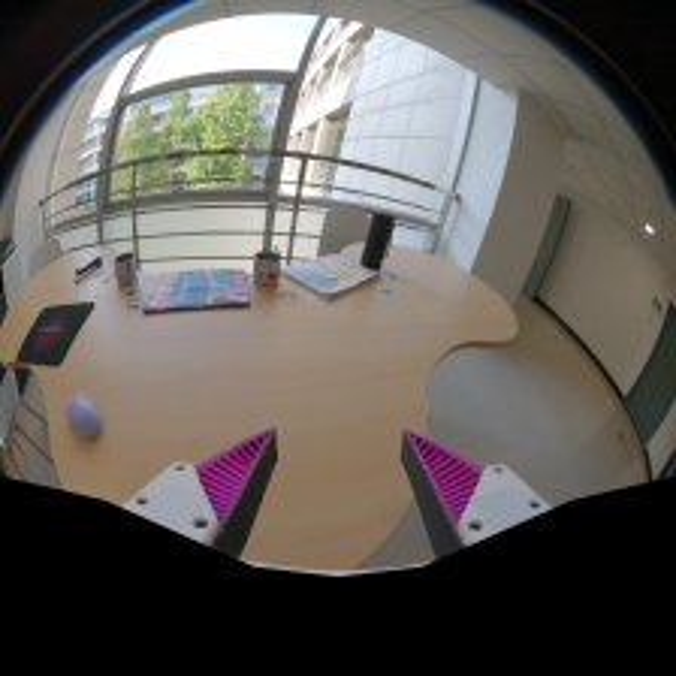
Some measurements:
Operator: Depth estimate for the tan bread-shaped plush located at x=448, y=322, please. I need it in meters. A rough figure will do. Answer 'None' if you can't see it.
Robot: None
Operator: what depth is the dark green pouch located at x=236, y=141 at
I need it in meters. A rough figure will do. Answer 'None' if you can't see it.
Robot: None
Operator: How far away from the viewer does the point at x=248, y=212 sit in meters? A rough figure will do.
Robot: 1.76 metres
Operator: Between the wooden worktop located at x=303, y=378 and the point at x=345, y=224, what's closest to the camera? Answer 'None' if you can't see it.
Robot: the wooden worktop located at x=303, y=378
